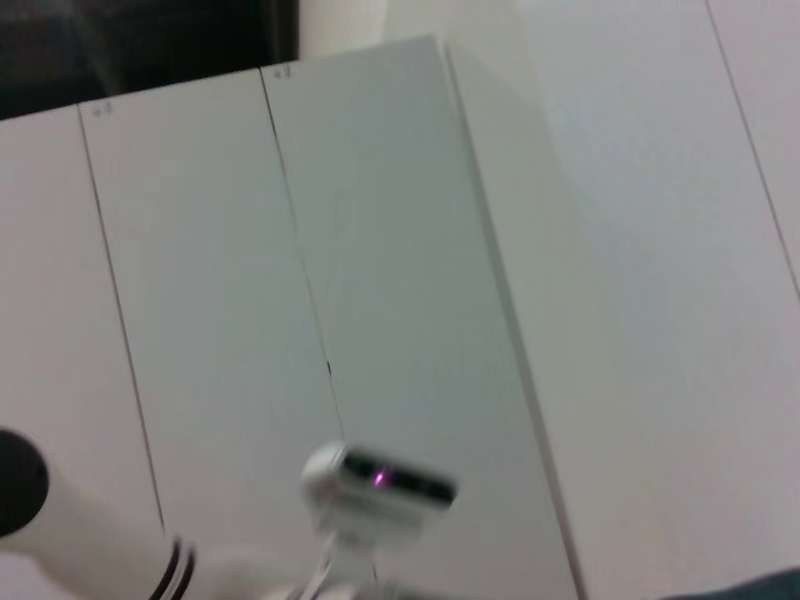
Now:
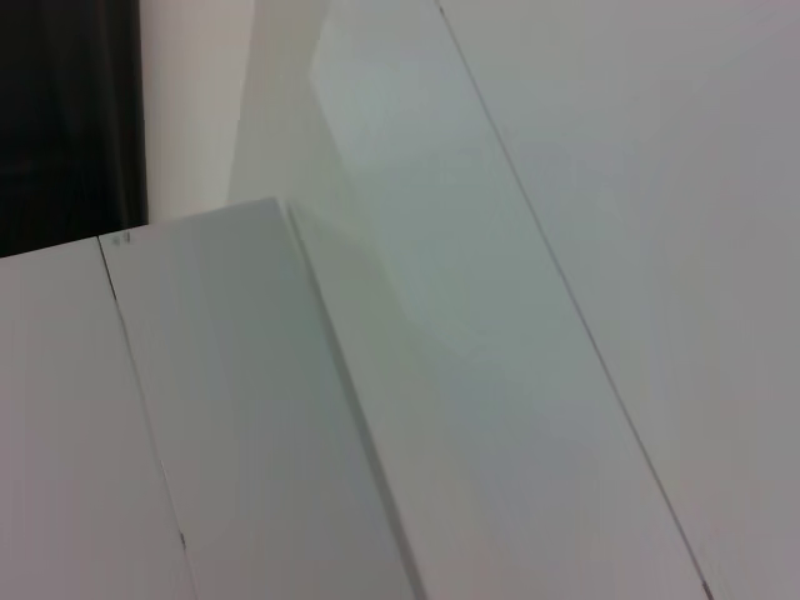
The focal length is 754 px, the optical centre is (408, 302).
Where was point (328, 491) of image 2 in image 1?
[463, 335]
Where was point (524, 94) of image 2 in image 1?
out of view
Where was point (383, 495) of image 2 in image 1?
[515, 344]
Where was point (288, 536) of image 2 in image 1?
[423, 371]
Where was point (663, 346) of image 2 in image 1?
out of view
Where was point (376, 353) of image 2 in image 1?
[525, 205]
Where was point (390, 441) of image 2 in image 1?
[529, 294]
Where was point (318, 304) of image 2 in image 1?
[467, 151]
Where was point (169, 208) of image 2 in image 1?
[320, 43]
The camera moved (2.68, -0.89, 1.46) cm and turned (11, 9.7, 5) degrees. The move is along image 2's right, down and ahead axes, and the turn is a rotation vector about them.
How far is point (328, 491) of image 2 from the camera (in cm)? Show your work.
In image 1: (463, 335)
Lens distortion: small
Without the rotation = (463, 335) rotated by (-11, -9.7, -5) degrees = (344, 484)
Shift in x = 344 - 328 = 16 px
Pixels from centre = 344 - 408 = -64 px
Depth = (focal length * move right - pixels from centre * move ahead) / shift = (754 * 2.68 - (-64) * 1.46) / 16 = (2020.72 - (-93.44)) / 16 = 2114.16 / 16 = 132.1 cm
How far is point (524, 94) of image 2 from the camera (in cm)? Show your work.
In image 1: out of view, so can't triangulate
Depth ≈ 68.0 cm
